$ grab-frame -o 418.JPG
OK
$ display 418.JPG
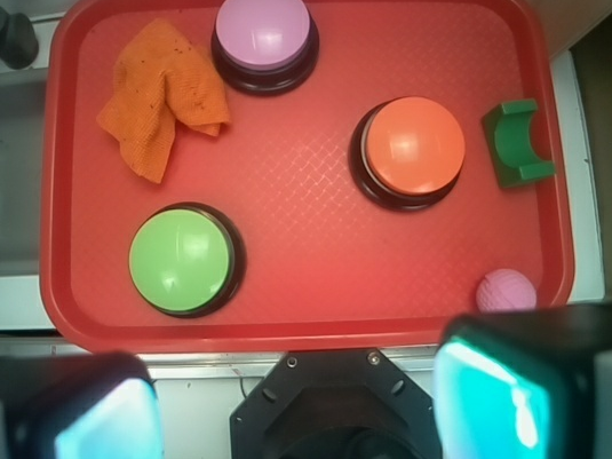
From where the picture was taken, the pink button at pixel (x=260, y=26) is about 28.5 cm away.
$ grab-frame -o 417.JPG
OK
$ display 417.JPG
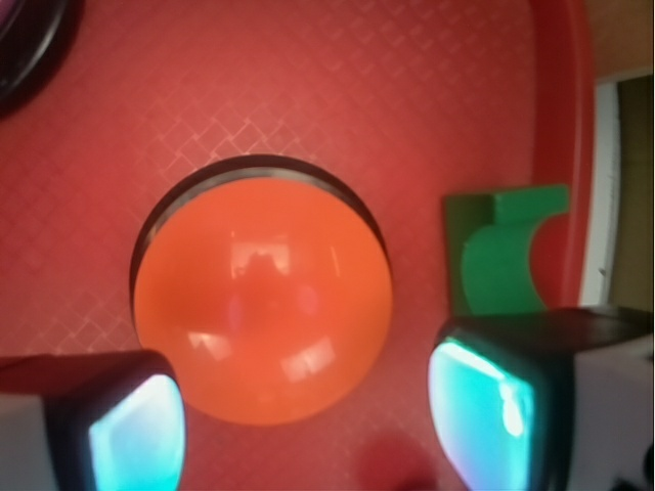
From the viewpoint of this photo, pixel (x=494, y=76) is 13.3 cm away.
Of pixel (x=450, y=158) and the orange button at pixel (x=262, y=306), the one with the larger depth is pixel (x=450, y=158).
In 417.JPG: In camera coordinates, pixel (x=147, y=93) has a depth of 11.1 cm.
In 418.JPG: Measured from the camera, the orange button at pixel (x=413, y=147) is 27.3 cm away.
